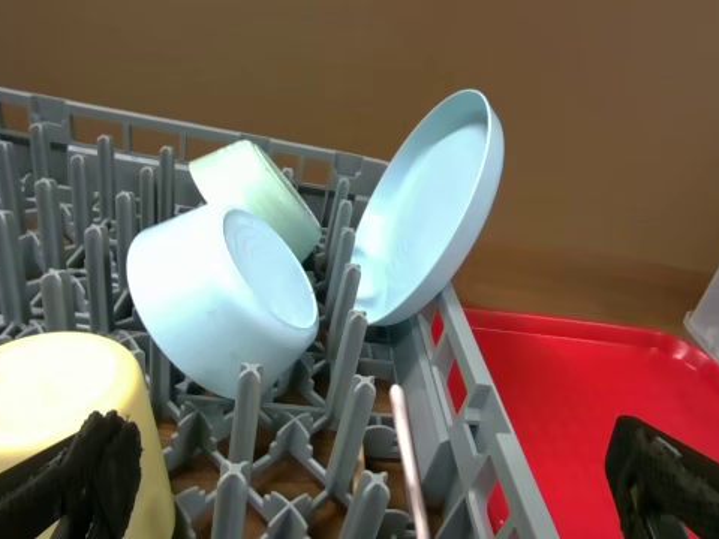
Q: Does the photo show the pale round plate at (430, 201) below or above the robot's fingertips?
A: Above
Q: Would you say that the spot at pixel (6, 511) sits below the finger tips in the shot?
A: Yes
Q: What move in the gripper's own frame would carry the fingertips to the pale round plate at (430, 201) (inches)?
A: 1.7 inches right, then 1.8 inches down, then 11.5 inches forward
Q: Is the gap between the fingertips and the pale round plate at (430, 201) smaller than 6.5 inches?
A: No
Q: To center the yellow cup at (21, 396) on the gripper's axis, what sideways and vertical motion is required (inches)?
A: 4.3 inches left, then 1.1 inches down
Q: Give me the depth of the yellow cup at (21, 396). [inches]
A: 5.9 inches
